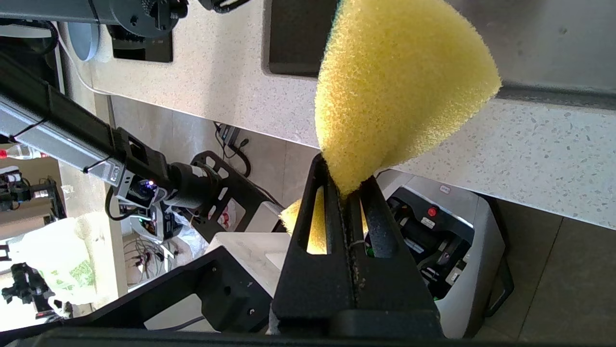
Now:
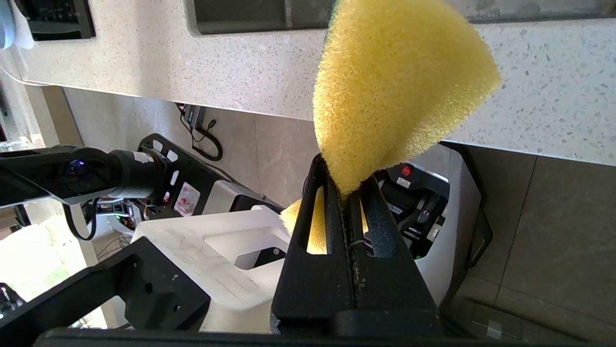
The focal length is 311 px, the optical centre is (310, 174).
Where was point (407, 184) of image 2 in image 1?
[431, 224]
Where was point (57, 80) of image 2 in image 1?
[127, 93]
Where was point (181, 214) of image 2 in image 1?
[223, 227]
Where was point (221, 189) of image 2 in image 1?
[267, 210]
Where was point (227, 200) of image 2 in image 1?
[271, 220]
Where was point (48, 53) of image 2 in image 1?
[123, 69]
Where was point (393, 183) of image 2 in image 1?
[418, 222]
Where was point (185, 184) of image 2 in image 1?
[231, 200]
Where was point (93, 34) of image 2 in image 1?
[170, 60]
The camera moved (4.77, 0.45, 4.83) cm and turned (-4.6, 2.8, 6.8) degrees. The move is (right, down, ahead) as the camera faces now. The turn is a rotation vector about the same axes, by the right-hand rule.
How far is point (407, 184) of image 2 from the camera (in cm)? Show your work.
In image 1: (431, 224)
Lens distortion: small
Corrected for the turn = (431, 224) rotated by (4.6, -2.8, -6.8) degrees = (416, 185)
Disparity in x = 416 - 407 = 9 px, too small to triangulate
Depth ≈ 103.6 cm
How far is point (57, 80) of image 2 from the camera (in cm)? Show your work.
In image 1: (127, 93)
Lens distortion: small
Corrected for the turn = (127, 93) rotated by (4.6, -2.8, -6.8) degrees = (91, 87)
Disparity in x = 91 - 57 = 34 px
Pixels from centre = 91 - 310 = -219 px
Depth = (focal length · move right - pixels from centre · move ahead) / disparity = (311 · 4.77 - (-219) · 4.83) / 34 = (1483.47 - (-1057.77)) / 34 = 2541.24 / 34 = 74.7 cm
